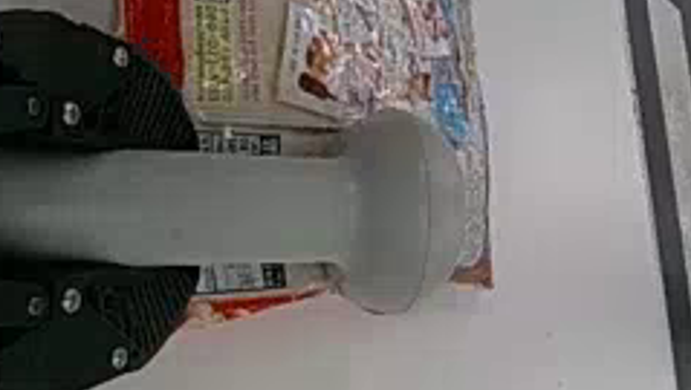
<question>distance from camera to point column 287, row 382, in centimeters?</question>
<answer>About 28.0 cm.</answer>
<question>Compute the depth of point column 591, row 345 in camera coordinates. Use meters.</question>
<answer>It's roughly 0.473 m from the lens.</answer>
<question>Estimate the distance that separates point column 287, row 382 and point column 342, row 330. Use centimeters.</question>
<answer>Straight line: 4.0 cm.</answer>
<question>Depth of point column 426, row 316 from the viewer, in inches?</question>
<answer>Roughly 13.8 in from the viewpoint.</answer>
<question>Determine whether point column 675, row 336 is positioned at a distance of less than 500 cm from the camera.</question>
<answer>Yes.</answer>
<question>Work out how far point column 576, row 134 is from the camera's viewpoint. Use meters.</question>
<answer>Point column 576, row 134 sits about 0.525 m away.</answer>
